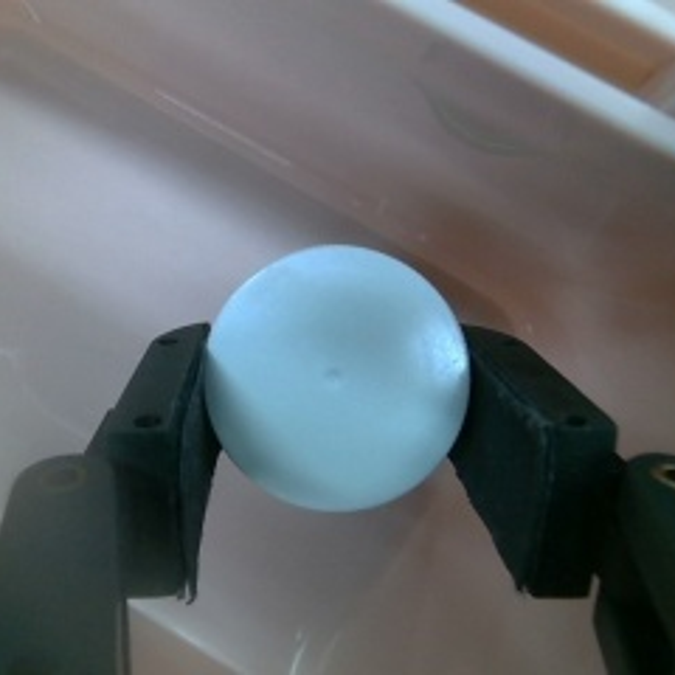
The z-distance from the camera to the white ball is 8.3 centimeters.
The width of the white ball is 3.7 centimeters.
